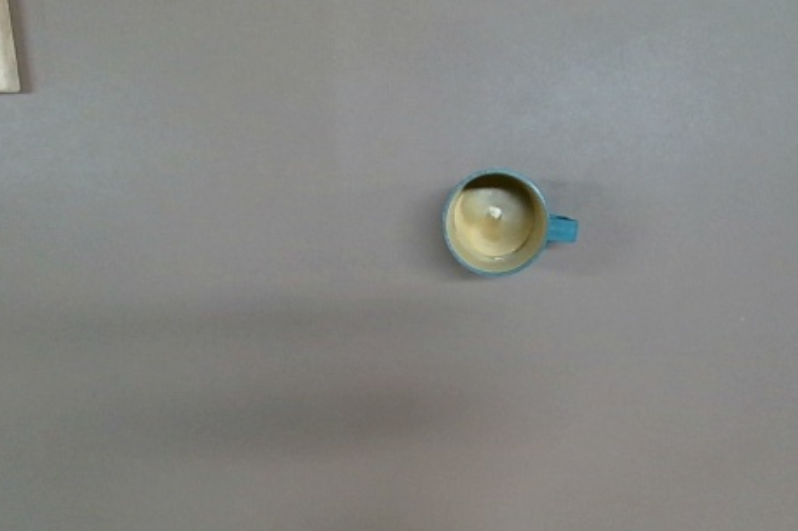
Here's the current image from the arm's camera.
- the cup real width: 93 millimetres.
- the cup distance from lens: 614 millimetres.
